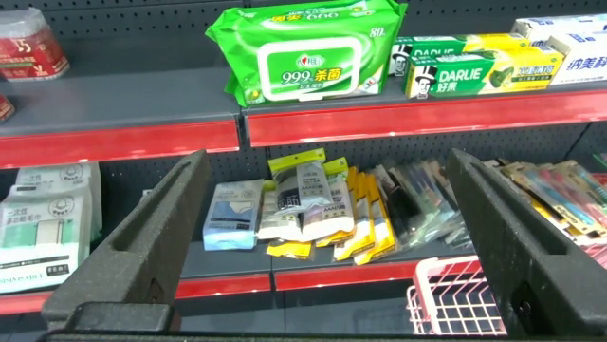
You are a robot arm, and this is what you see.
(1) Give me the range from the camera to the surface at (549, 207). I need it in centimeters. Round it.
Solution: around 72 centimeters
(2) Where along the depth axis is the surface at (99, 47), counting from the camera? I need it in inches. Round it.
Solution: around 21 inches
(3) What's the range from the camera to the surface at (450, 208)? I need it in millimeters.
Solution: around 682 millimeters
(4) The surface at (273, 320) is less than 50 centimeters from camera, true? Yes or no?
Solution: no
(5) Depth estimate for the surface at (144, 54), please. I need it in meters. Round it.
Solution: around 0.52 meters
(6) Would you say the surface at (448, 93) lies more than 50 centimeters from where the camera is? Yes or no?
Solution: no
